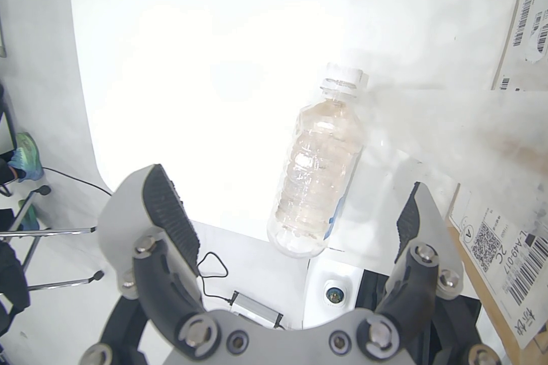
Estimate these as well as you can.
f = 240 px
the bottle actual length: 18 centimetres
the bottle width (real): 6 centimetres
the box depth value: 10 centimetres
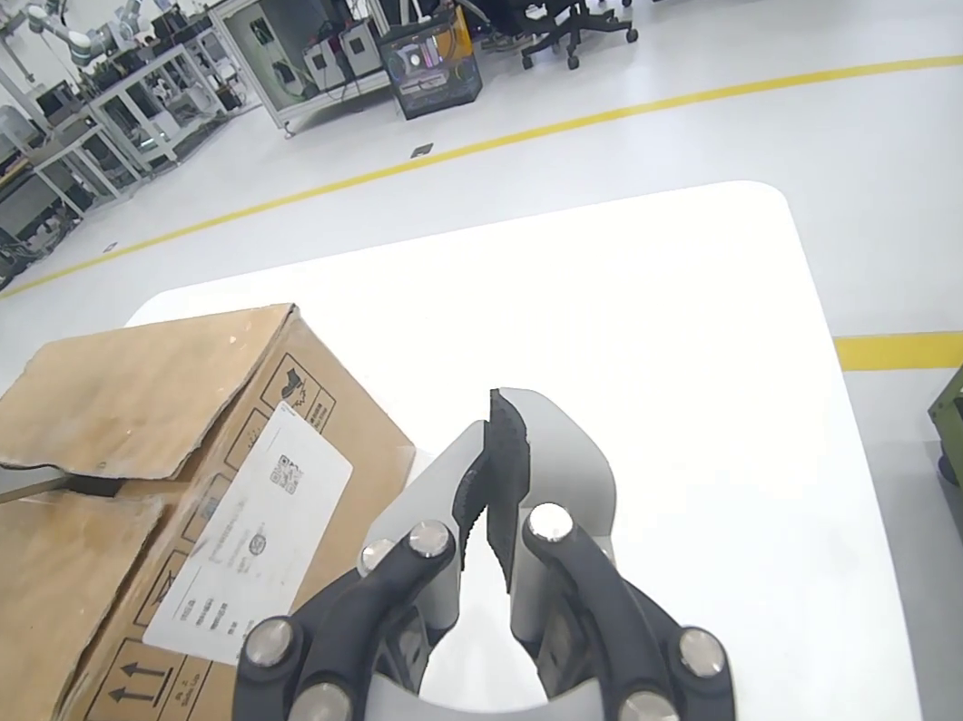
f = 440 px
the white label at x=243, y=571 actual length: 13 centimetres
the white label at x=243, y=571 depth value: 22 centimetres
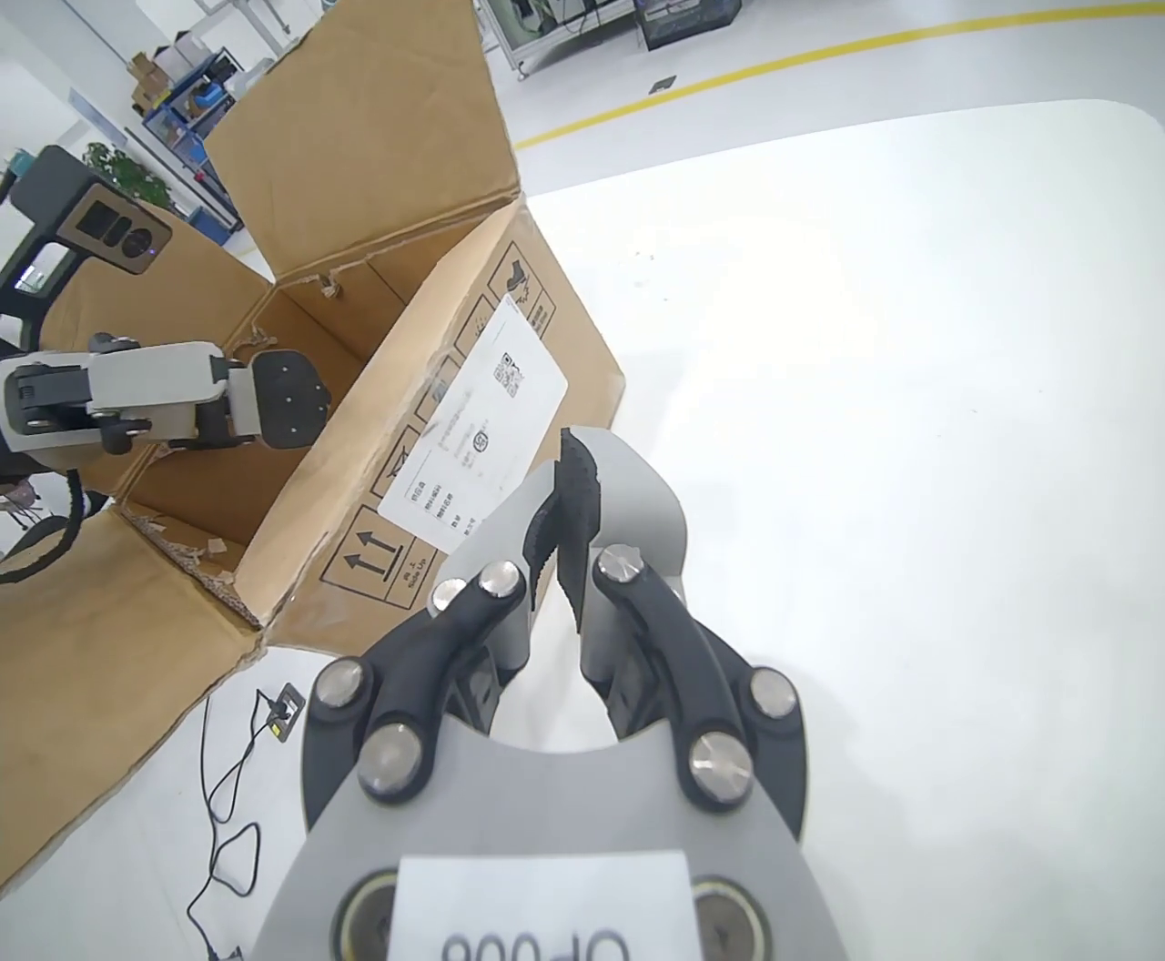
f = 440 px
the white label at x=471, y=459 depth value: 22 centimetres
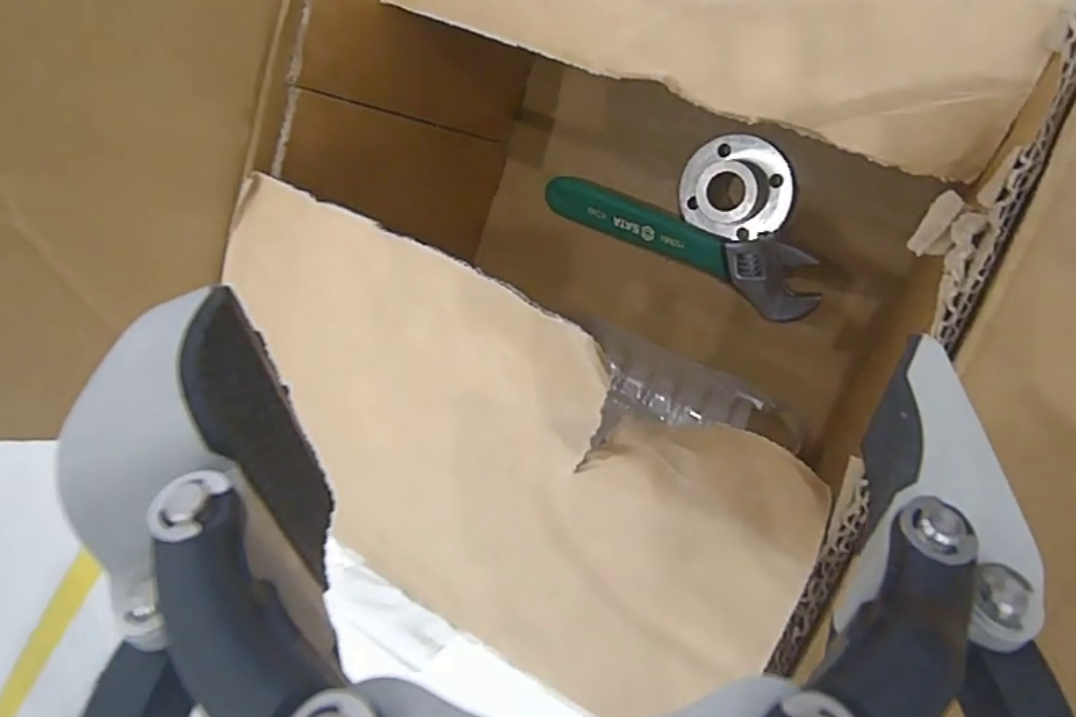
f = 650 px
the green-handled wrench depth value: 31 centimetres
